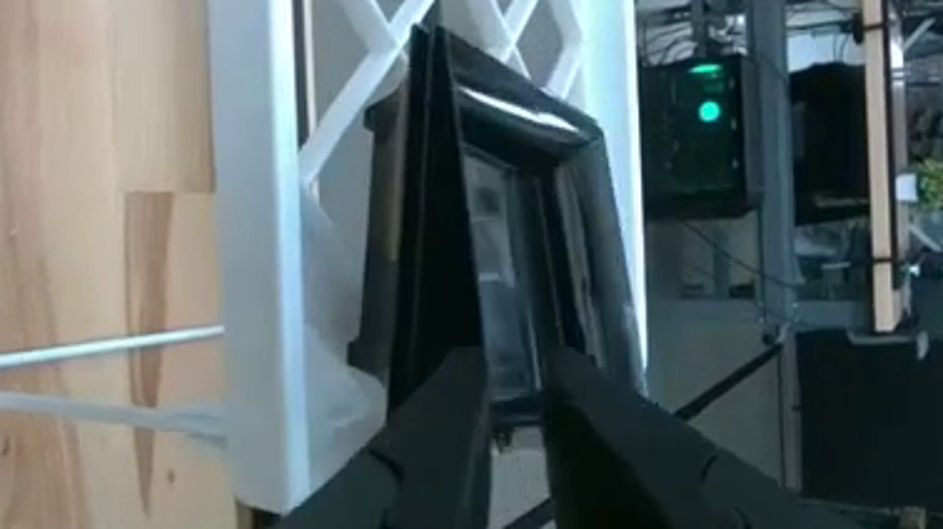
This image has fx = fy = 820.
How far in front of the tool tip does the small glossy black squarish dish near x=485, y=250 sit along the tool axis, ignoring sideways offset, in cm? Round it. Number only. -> 3
